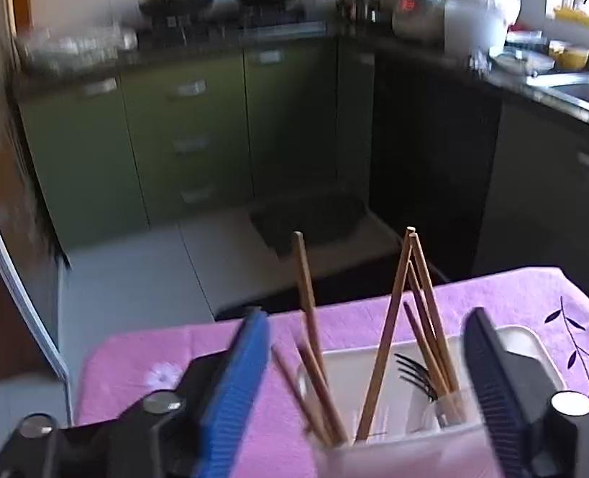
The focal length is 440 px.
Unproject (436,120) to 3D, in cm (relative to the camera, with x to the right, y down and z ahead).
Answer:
(42.8, -36.3, 126.9)

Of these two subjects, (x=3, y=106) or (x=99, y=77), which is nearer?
(x=3, y=106)

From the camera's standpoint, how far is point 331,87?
70.04 inches

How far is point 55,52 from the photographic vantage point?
133.1cm

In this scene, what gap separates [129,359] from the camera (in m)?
0.450

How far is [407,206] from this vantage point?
5.198ft

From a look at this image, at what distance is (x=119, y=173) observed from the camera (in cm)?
163.6

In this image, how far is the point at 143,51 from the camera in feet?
4.922

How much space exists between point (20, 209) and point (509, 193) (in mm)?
1518

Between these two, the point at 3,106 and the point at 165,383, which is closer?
the point at 165,383

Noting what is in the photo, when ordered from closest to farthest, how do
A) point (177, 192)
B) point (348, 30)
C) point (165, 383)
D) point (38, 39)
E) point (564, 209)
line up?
point (165, 383) → point (564, 209) → point (38, 39) → point (348, 30) → point (177, 192)

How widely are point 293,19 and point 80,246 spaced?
135.0 centimetres

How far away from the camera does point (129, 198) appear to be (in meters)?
1.707

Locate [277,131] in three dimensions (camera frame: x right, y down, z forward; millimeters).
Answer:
(-77, -442, 1803)

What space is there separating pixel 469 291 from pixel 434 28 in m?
1.128

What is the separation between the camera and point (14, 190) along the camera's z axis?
1.251 meters

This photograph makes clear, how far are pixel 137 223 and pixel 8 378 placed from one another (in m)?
0.840

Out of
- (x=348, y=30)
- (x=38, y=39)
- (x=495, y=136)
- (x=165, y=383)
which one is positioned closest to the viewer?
(x=165, y=383)

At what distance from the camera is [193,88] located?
1.568 m

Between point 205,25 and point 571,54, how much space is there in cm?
144.2

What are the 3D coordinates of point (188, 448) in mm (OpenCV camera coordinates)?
(-21, 40, 76)

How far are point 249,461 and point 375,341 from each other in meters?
0.186

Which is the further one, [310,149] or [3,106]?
[310,149]
